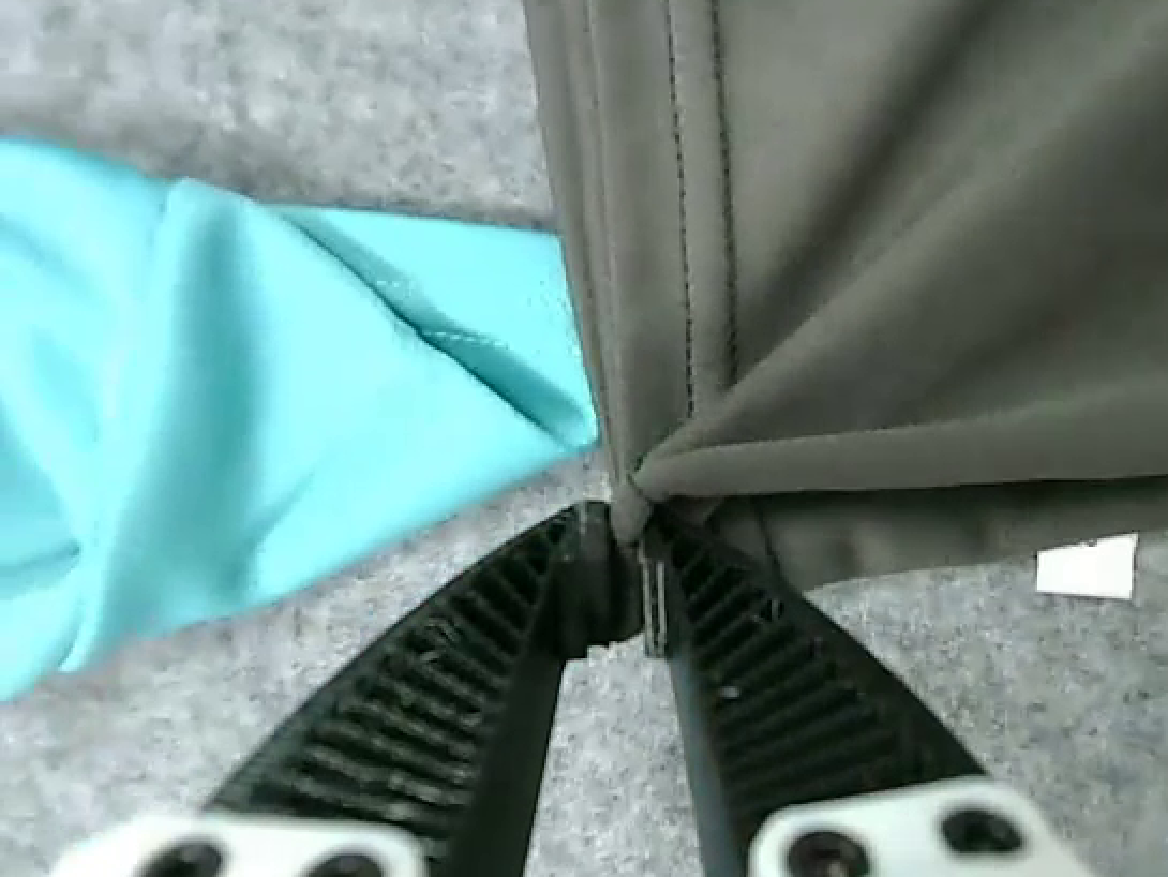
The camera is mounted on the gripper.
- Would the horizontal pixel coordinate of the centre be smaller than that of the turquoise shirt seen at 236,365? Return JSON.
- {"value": "no"}
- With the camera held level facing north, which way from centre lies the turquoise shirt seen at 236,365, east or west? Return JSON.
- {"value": "west"}
